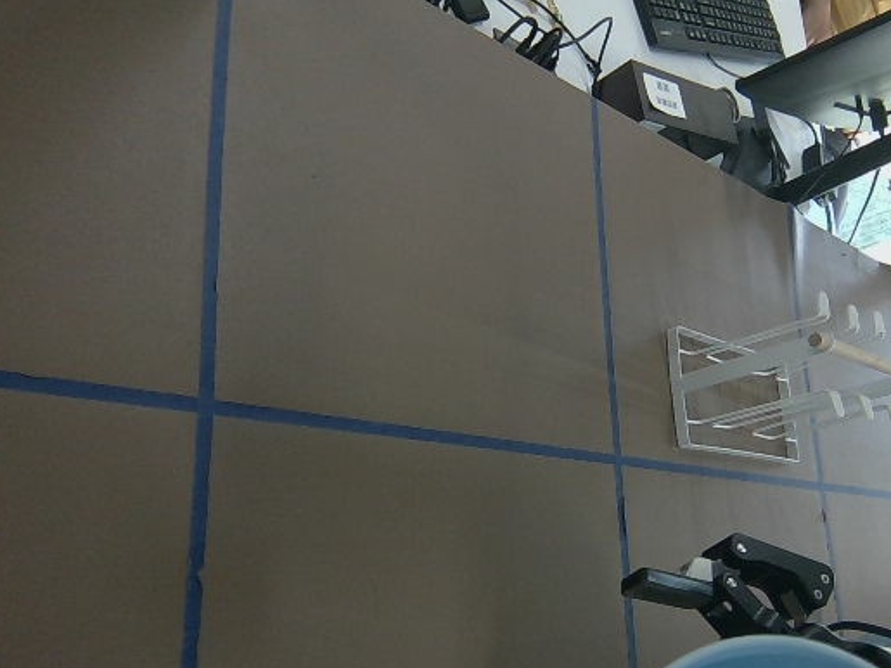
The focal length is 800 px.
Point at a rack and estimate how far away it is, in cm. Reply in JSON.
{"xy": [737, 407], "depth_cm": 93.7}
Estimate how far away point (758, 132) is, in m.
1.258
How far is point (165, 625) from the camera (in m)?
0.457
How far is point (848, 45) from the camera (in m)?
0.955
